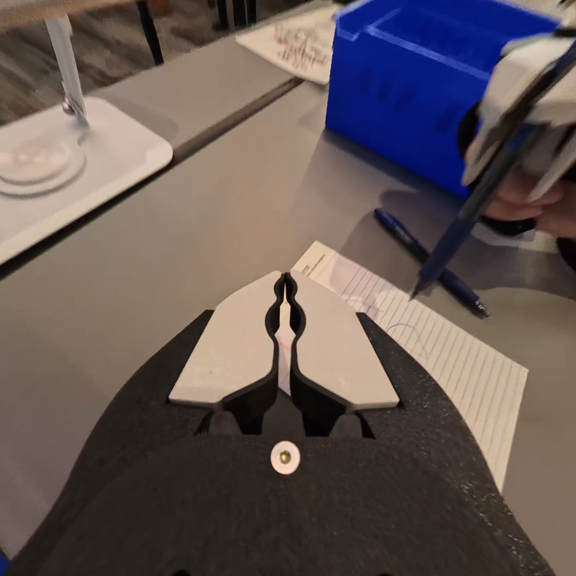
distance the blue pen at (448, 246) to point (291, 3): 140.6 inches
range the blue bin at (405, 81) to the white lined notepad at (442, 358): 10.1 inches
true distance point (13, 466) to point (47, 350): 2.7 inches
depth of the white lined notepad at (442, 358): 7.6 inches
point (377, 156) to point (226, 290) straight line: 10.1 inches
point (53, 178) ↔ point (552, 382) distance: 18.7 inches
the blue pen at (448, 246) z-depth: 5.3 inches
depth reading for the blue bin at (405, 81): 9.1 inches
